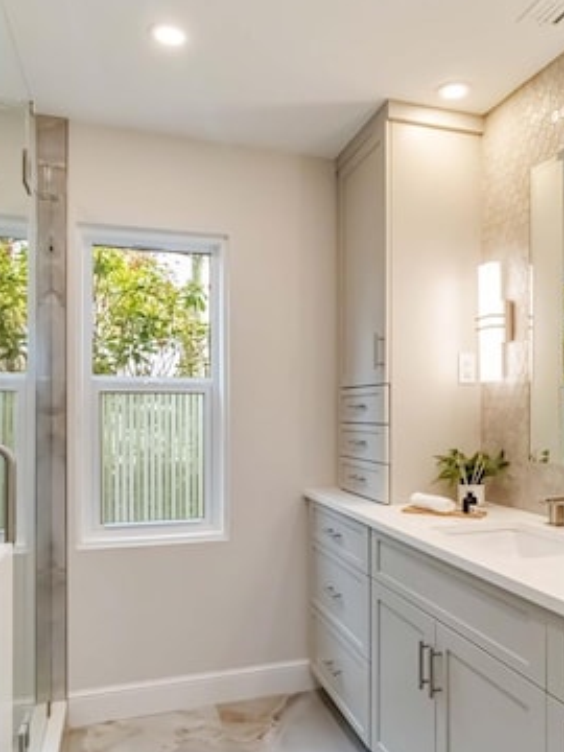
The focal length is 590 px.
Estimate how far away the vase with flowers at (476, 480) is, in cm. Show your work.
Edges: (435, 465), (510, 465)
True span ≈ 29.5 cm
Apparent span = 510 - 435 = 75 px
Distance = focal length × true span / apparent span = 590 × 29.5 / 75 = 232.1 cm
